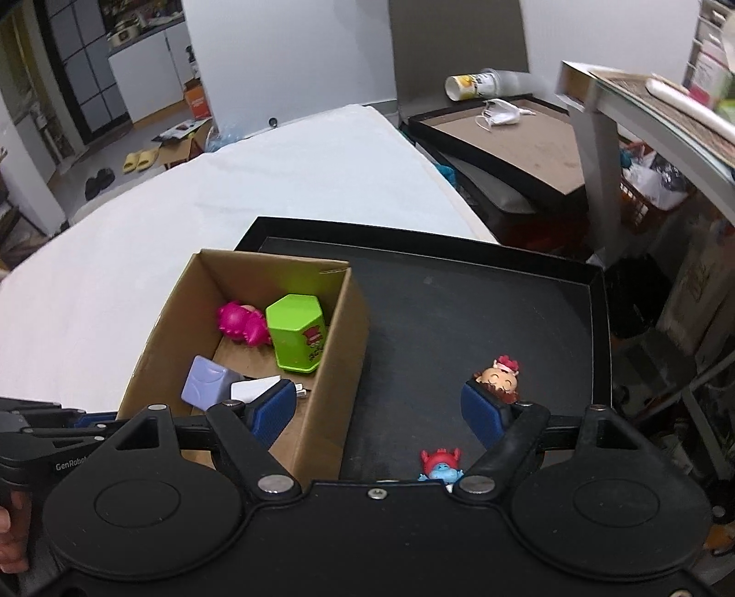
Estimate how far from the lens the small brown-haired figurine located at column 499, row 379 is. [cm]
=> 27.1 cm.
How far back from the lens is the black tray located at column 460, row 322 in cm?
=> 33.6 cm.
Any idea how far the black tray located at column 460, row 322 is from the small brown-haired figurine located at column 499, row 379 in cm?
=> 8.2 cm.
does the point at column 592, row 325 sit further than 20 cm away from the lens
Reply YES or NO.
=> YES.
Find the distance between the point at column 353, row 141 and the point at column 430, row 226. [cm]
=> 26.4 cm.
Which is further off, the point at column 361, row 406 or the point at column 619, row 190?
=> The point at column 619, row 190.
